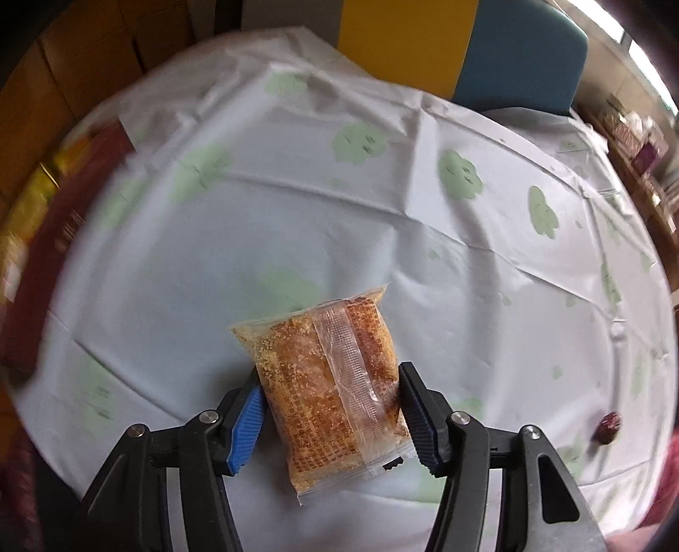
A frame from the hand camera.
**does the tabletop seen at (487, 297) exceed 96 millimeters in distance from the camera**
Yes

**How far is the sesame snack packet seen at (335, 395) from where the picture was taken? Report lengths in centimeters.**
9.6 centimeters

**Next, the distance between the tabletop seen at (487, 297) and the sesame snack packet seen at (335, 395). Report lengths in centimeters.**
11.7 centimeters

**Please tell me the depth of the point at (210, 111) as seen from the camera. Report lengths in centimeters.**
19.8 centimeters

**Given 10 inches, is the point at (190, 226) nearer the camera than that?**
Yes

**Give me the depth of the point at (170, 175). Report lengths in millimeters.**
166 millimeters

